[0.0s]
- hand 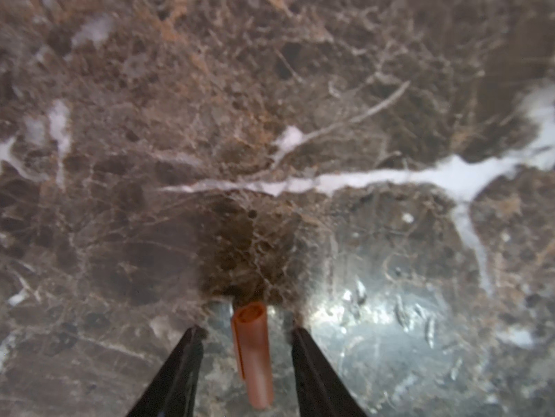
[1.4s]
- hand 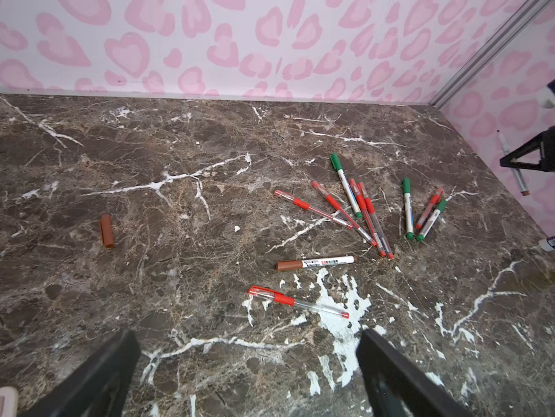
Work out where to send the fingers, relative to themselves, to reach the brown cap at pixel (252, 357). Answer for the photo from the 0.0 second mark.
right by 0.4 cm, down by 0.0 cm, back by 0.5 cm
